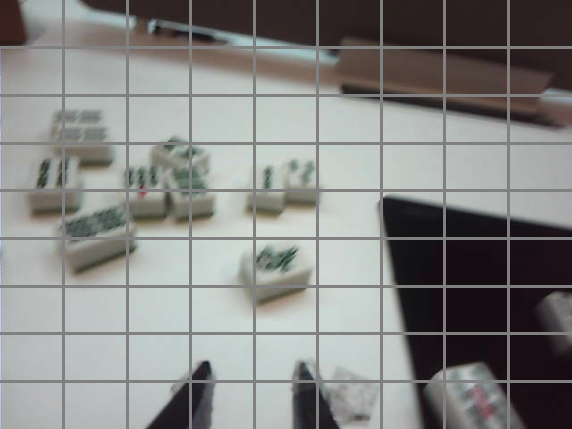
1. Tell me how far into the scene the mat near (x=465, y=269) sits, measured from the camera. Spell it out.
three hundred forty-two millimetres
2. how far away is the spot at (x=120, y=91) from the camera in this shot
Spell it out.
four hundred ninety-one millimetres
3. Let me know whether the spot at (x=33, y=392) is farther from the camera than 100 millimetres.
yes
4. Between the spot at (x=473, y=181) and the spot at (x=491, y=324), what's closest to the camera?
the spot at (x=491, y=324)
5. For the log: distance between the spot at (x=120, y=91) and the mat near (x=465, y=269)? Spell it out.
four hundred twenty-nine millimetres
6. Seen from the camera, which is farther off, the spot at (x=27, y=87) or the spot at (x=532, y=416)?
the spot at (x=27, y=87)
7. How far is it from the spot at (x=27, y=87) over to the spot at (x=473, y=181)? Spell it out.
five hundred nineteen millimetres
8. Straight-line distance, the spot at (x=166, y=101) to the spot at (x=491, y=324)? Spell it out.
four hundred seventeen millimetres
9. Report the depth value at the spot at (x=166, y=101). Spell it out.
four hundred ninety-two millimetres
